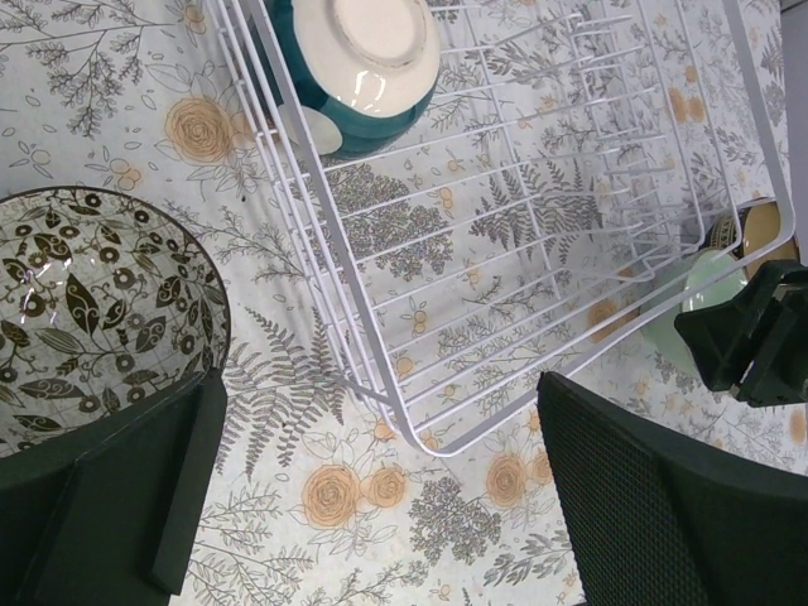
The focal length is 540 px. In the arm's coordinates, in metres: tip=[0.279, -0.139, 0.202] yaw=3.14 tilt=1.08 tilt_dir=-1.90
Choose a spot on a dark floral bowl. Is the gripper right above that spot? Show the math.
Dark floral bowl: pixel (68, 312)
Going straight down, the gripper lands at: (212, 373)
Gap right in the picture: about -0.074 m
Gap up in the picture: about 0.030 m
Picture right, in the arm's axes = (cos(yaw), sin(yaw)) = (cos(3.14), sin(3.14)) = (-1.000, 0.002)
Picture up, in the arm's axes = (-sin(yaw), cos(yaw)) = (-0.002, -1.000)
Move = gap right * picture right + gap up * picture up = -0.074 * (-1.000, 0.002) + 0.030 * (-0.002, -1.000) = (0.074, -0.030) m
Goal = tip + move = (0.279, -0.139) + (0.074, -0.030) = (0.353, -0.169) m
Distance to move = sqrt(0.074^2 + (-0.030)^2) = 0.080 m
Lined up (within 0.02 m)? 0.080 >= 0.02, so no
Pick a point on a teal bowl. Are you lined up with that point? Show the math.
Teal bowl: pixel (369, 133)
Going straight down, the gripper lands at: (212, 373)
Gap right in the picture: about 0.066 m
Gap up in the picture: about 0.134 m
Picture right, in the arm's axes = (cos(yaw), sin(yaw)) = (cos(3.14), sin(3.14)) = (-1.000, 0.002)
Picture up, in the arm's axes = (-sin(yaw), cos(yaw)) = (-0.002, -1.000)
Move = gap right * picture right + gap up * picture up = 0.066 * (-1.000, 0.002) + 0.134 * (-0.002, -1.000) = (-0.066, -0.134) m
Goal = tip + move = (0.279, -0.139) + (-0.066, -0.134) = (0.213, -0.273) m
Distance to move = sqrt((-0.066)^2 + (-0.134)^2) = 0.149 m
Lined up (within 0.02 m)? 0.149 >= 0.02, so no
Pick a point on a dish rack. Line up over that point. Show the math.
Dish rack: pixel (588, 211)
Going straight down, the gripper lands at: (212, 373)
Gap right in the picture: about 0.325 m
Gap up in the picture: about 0.145 m
Picture right, in the arm's axes = (cos(yaw), sin(yaw)) = (cos(3.14), sin(3.14)) = (-1.000, 0.002)
Picture up, in the arm's axes = (-sin(yaw), cos(yaw)) = (-0.002, -1.000)
Move = gap right * picture right + gap up * picture up = 0.325 * (-1.000, 0.002) + 0.145 * (-0.002, -1.000) = (-0.325, -0.144) m
Goal = tip + move = (0.279, -0.139) + (-0.325, -0.144) = (-0.046, -0.283) m
Distance to move = sqrt((-0.325)^2 + (-0.144)^2) = 0.355 m
Already lined up (within 0.02 m)? 0.355 >= 0.02, so no
